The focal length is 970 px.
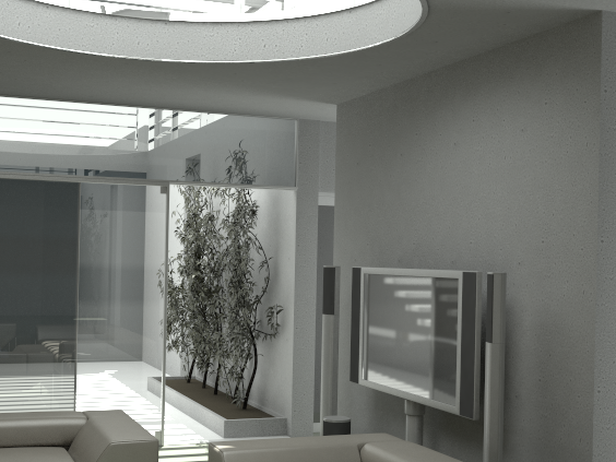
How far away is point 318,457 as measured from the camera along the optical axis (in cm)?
482

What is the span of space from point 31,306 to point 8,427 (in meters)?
2.08

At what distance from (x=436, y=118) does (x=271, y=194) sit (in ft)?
10.1

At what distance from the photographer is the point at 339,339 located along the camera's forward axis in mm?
7260

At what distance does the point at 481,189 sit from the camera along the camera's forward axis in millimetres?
5452

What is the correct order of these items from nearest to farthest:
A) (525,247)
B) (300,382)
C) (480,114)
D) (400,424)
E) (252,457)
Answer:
(252,457), (525,247), (480,114), (400,424), (300,382)

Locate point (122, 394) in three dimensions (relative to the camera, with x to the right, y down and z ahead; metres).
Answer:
(-1.45, 1.29, 7.60)

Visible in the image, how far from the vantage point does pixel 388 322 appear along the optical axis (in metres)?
5.99

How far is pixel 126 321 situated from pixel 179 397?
2087 millimetres

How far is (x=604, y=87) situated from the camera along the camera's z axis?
4513 mm

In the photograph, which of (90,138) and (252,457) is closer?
(252,457)

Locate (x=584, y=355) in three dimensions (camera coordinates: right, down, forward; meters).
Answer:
(1.31, 0.59, 4.54)

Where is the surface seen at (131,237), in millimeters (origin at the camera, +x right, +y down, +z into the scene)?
(-1389, 53, 7648)

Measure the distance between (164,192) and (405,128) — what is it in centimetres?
229

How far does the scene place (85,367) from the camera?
7494 millimetres

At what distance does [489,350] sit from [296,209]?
3740mm

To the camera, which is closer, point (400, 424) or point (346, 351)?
point (400, 424)

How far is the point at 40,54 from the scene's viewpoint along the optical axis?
5824mm

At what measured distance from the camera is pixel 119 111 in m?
7.67

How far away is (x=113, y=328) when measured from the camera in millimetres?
7581

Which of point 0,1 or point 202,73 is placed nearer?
point 0,1

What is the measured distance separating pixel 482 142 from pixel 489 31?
0.72 meters

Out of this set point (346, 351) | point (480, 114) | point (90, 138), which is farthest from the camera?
point (90, 138)
